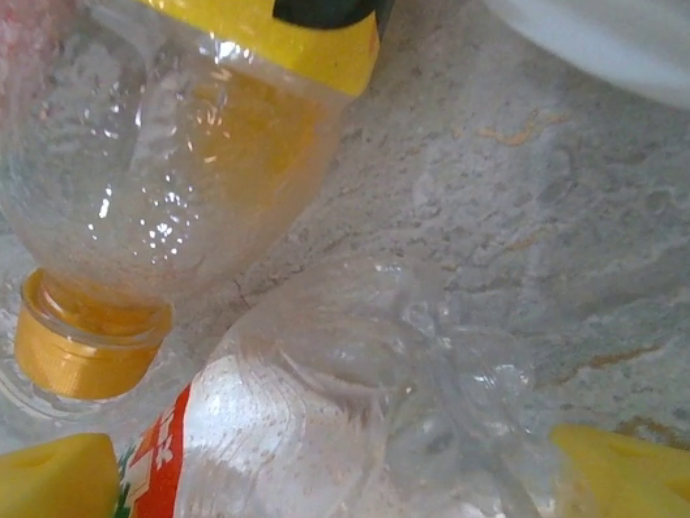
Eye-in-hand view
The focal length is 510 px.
How far from the camera would you say pixel (91, 445) is? Answer: 0.084 meters
How far into the scene is pixel (240, 512), counting from the camera? Answer: 0.082 meters
distance camera pixel (141, 209) Answer: 0.080 meters
Determine whether pixel (641, 218) is located at a distance greater than 0.05 meters from the camera. Answer: yes
Give me the range from the camera to pixel (39, 440). Answer: 0.103 meters
